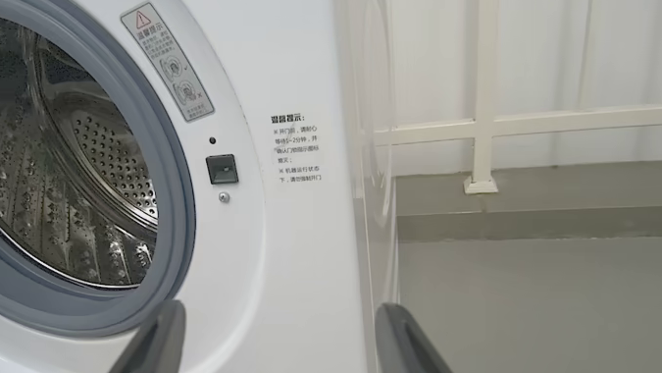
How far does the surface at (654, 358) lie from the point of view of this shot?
0.739 metres
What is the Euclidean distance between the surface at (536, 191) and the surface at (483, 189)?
0.116 metres
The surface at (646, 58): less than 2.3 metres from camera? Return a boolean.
true
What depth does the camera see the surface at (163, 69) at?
0.325 metres
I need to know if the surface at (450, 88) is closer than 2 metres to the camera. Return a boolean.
true
